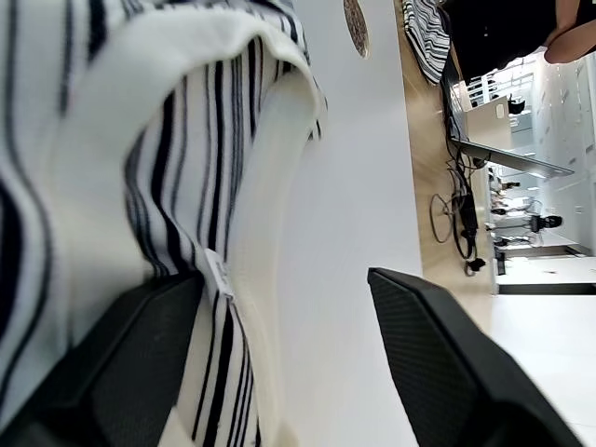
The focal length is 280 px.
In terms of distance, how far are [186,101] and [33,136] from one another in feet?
0.146

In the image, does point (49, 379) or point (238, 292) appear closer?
point (49, 379)

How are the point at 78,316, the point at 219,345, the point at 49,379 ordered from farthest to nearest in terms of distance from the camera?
the point at 219,345
the point at 78,316
the point at 49,379

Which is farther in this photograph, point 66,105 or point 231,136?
point 231,136

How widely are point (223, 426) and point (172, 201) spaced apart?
82 mm

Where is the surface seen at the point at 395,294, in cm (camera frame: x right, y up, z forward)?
(2.9, -1.5, 8.1)

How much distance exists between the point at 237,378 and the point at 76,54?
0.112 meters

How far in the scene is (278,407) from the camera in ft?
0.411

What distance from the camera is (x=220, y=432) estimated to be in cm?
10.1

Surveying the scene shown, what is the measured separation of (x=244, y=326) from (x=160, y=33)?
0.103 meters

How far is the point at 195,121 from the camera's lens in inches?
3.93

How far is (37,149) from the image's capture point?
70 mm

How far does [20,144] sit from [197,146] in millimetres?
47

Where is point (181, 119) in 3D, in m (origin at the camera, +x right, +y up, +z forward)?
(-0.039, 0.042, 0.095)

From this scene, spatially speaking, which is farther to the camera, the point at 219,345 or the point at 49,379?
the point at 219,345

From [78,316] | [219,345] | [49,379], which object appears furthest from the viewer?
[219,345]

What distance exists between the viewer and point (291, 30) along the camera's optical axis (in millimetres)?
138

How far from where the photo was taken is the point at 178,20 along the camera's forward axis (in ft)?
0.300

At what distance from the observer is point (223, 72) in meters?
0.107

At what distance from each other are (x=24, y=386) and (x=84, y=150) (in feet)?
0.199

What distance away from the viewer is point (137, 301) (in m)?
0.065

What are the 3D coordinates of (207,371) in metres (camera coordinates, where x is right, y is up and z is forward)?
(-0.031, -0.045, 0.100)

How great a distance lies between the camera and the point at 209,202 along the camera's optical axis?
109 mm
